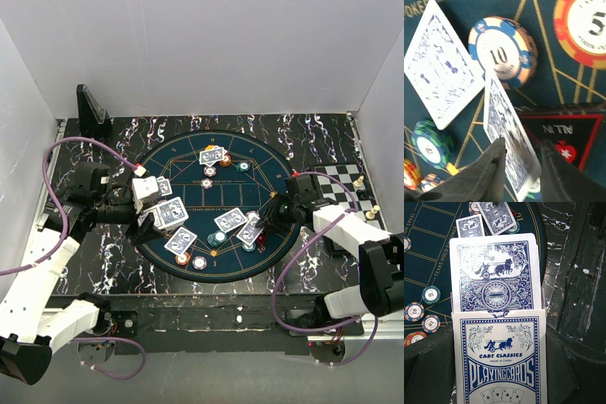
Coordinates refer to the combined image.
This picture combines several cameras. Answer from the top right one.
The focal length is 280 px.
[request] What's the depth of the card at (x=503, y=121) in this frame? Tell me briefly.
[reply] 15.7 cm.
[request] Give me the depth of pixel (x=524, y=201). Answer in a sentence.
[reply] I'd say 23.5 cm.
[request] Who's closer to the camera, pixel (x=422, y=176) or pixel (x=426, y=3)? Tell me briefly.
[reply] Should be pixel (x=426, y=3).
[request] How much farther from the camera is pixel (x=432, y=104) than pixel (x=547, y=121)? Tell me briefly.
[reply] 6.9 cm farther.
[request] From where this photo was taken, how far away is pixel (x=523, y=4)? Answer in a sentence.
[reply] I'd estimate 14.6 cm.
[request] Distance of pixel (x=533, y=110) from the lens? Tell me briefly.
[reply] 17.1 cm, roughly.
